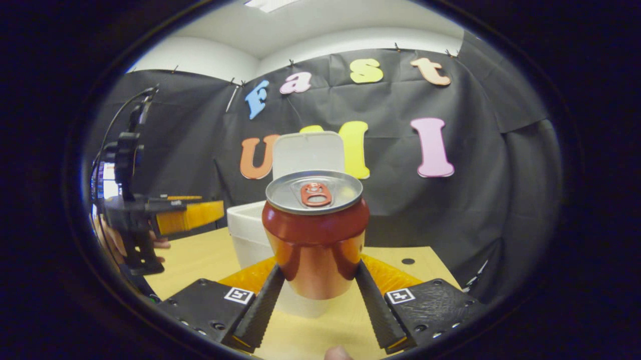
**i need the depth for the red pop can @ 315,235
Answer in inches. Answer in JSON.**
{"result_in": 2.9}

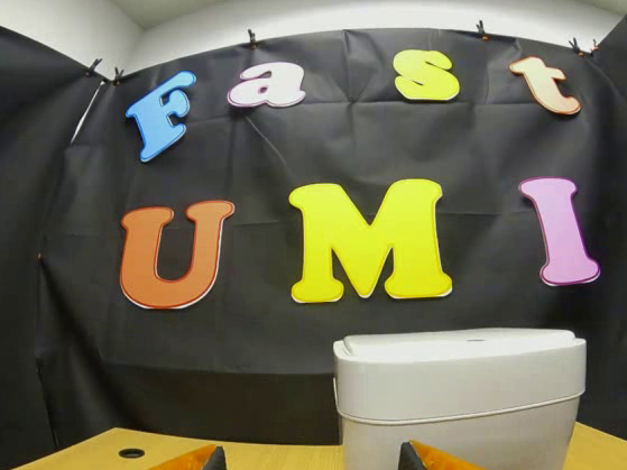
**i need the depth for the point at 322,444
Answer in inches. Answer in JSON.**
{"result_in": 22.7}

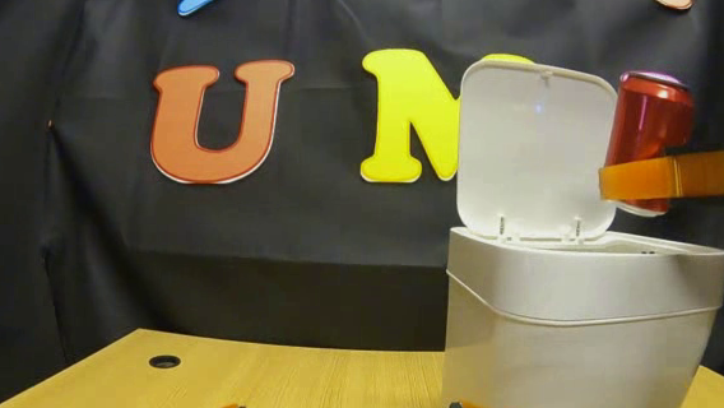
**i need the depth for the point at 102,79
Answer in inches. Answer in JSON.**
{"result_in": 27.6}

